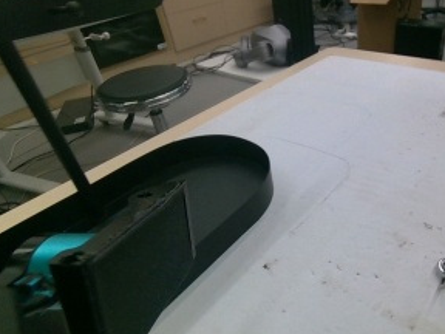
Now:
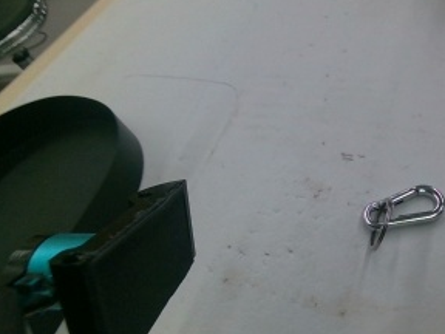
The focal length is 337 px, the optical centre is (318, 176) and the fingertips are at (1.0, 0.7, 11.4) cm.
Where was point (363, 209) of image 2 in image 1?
[437, 261]
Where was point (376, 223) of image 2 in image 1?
out of view
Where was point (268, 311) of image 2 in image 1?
[353, 311]
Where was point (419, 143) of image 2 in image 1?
out of view
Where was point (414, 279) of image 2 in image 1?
out of view
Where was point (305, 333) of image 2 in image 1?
[380, 333]
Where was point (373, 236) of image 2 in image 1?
[443, 281]
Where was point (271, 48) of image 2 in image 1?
[378, 144]
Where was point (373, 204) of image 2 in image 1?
out of view
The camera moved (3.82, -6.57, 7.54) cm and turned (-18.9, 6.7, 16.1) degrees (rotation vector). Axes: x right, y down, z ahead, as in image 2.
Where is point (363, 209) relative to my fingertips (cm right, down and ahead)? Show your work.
Match in image 1: (437, 261)
Lens distortion: small
With the camera's turn undone = (437, 261) rotated by (18.9, -6.7, -16.1) degrees = (396, 119)
Disparity in y = 119 - 209 = -90 px
Pixels from centre = 119 - 176 = -57 px
Depth = (focal length * move down - pixels from centre * move ahead) / disparity = (337 * (-6.57) - (-57) * 7.54) / (-90) = (-2214.09 - (-429.78)) / (-90) = -1784.31 / (-90) = 19.8 cm
Right of the camera = (x - centre x) * depth / focal length = (363 - 318) * 19.8 / 337 = 2.6 cm
Down from the camera = (y - centre y) * depth / focal length = (209 - 176) * 19.8 / 337 = 1.9 cm
Offset = (right, down, depth) - fingertips = (2.6, 1.9, 19.8) - (1.0, 0.7, 11.4) = (1.6, 1.2, 8.4) cm
If I closed now, would that point be between the fingertips? no
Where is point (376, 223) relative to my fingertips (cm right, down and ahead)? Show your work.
Match in image 1: out of view, so can't triangulate
Depth by eye ≈ 19.1 cm
Right of the camera = (x - centre x) * depth / focal length = (376 - 318) * 19.1 / 337 = 3.3 cm
Down from the camera = (y - centre y) * depth / focal length = (223 - 176) * 19.1 / 337 = 2.7 cm
Offset = (right, down, depth) - fingertips = (3.3, 2.7, 19.1) - (1.0, 0.7, 11.4) = (2.3, 2.0, 7.7) cm
If I closed now, would that point be between the fingertips? no
